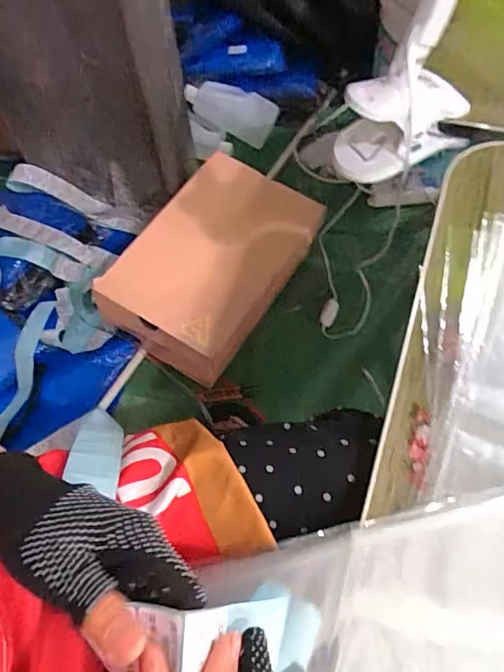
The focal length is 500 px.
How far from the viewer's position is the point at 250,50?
51.56 inches

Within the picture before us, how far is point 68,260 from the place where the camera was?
978 mm

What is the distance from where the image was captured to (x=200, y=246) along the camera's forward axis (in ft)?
3.144

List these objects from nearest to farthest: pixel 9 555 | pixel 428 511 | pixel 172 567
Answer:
pixel 172 567, pixel 9 555, pixel 428 511

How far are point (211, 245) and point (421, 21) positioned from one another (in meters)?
0.507

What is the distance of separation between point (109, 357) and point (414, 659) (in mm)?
769

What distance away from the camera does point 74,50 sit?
94.4 centimetres

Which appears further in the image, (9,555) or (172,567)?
(9,555)

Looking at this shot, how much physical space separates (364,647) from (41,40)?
1046mm

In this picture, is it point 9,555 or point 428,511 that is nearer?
point 9,555

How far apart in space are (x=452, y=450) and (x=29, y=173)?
3.315 ft

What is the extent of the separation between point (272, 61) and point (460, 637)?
1294mm

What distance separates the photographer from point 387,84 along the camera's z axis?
0.561 meters

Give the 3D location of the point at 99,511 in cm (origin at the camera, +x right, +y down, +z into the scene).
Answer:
(-7.6, 9.1, 23.5)

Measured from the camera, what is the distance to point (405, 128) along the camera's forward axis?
1.853ft

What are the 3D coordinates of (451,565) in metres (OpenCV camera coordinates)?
(0.140, 0.167, 0.329)

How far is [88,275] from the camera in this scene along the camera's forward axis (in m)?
1.076

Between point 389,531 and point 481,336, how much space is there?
7.36 inches

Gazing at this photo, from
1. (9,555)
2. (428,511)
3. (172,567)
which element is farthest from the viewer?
(428,511)

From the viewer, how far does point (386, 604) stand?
32.2cm

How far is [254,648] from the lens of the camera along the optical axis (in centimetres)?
21.4

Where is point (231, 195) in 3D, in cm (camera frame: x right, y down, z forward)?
(-4.1, -24.3, 101.4)
